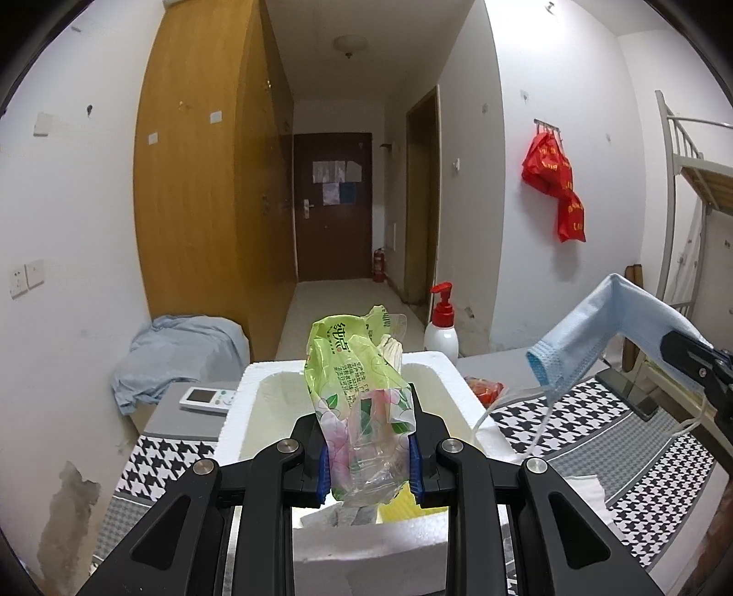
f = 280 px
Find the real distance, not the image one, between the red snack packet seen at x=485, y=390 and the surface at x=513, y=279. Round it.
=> 1.1m
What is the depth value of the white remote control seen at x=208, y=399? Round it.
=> 0.4m
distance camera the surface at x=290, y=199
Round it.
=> 3.1m
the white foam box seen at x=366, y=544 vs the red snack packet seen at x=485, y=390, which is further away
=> the red snack packet
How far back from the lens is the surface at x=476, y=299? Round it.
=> 1.6m
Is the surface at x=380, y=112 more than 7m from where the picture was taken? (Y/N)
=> N
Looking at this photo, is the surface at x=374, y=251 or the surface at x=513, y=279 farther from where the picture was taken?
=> the surface at x=374, y=251
